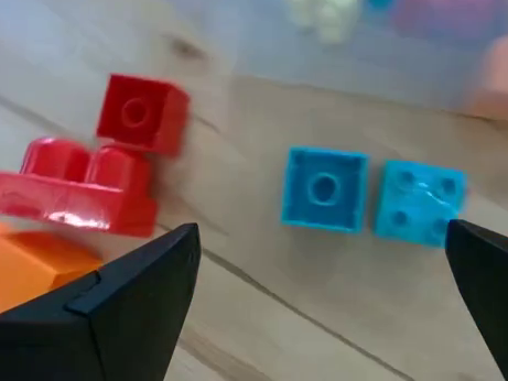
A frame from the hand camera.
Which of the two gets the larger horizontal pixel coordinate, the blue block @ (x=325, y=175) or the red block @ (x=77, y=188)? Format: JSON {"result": "the blue block"}
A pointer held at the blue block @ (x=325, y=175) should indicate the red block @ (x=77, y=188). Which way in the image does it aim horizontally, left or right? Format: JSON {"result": "left"}
